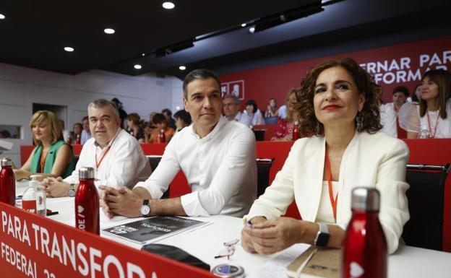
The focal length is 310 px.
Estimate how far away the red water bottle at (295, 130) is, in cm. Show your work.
Edge pixels: (296, 121), (295, 140)
True size ≈ 19.8 cm
Apparent size = √((296 − 295)² + (140 − 121)²) = 19 px
Depth = focal length × true size ÷ apparent size = 310 × 19.8 ÷ 19 = 323.1 cm
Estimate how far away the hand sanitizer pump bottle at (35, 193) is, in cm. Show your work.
Edge pixels: (34, 175), (34, 213)
True size ≈ 16.2 cm
Apparent size = 213 − 175 = 38 px
Depth = focal length × true size ÷ apparent size = 310 × 16.2 ÷ 38 = 132.2 cm
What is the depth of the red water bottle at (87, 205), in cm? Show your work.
Edge pixels: (87, 167), (87, 231)
True size ≈ 20.7 cm
Apparent size = 231 − 167 = 64 px
Depth = focal length × true size ÷ apparent size = 310 × 20.7 ÷ 64 = 100.3 cm
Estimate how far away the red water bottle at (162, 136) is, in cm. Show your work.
Edge pixels: (161, 129), (162, 142)
True size ≈ 22.2 cm
Apparent size = √((162 − 161)² + (142 − 129)²) = 13 px
Depth = focal length × true size ÷ apparent size = 310 × 22.2 ÷ 13 = 529.4 cm
